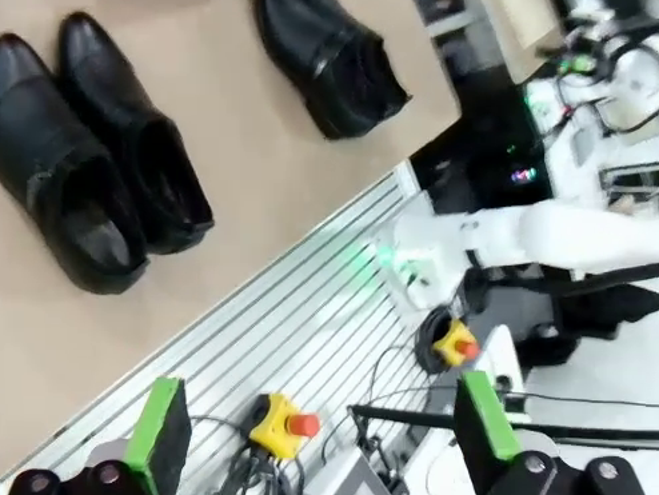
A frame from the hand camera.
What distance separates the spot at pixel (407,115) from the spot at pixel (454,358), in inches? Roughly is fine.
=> ~21 inches
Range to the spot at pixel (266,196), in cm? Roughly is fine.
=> It's about 60 centimeters away.
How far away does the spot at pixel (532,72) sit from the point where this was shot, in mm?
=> 1830 millimeters or so.
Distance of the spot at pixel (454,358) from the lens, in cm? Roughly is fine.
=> The depth is 104 centimeters.
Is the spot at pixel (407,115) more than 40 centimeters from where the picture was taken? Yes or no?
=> yes
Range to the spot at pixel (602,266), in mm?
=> About 708 millimeters from the camera.
